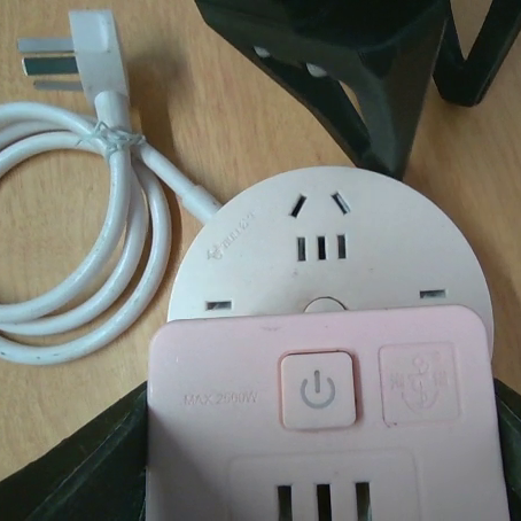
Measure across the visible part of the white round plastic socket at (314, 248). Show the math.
Real size ≈ 9.0 cm
Endpoints: (195, 237), (478, 264)
Size in the image = √((478 − 195)² + (264 − 237)²) = 284 px
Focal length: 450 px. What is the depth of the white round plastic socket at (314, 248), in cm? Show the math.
Depth = focal length × real size / size in the image = 450 × 9.0 / 284 = 14.3 cm
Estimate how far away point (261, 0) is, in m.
0.092
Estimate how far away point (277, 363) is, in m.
0.079
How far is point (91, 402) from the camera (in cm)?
16.9
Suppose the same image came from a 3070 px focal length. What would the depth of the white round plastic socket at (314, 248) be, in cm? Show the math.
Depth = focal length × real size / size in the image = 3070 × 9.0 / 284 = 97.3 cm
